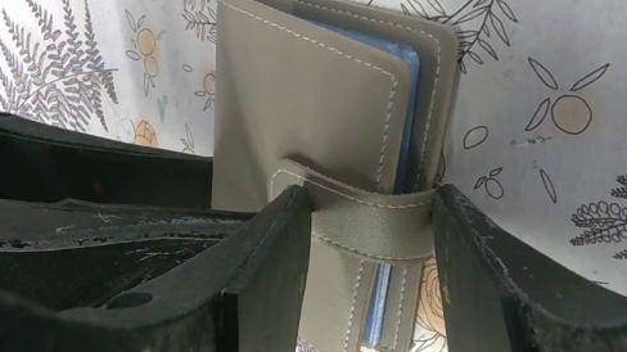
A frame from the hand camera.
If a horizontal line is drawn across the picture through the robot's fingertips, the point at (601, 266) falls below it.
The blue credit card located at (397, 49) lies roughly 4.0 centimeters from the fingertips.
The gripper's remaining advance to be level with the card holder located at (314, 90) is 2.2 centimeters.
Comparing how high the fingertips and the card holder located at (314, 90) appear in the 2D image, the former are lower.
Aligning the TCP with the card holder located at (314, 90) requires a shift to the left.
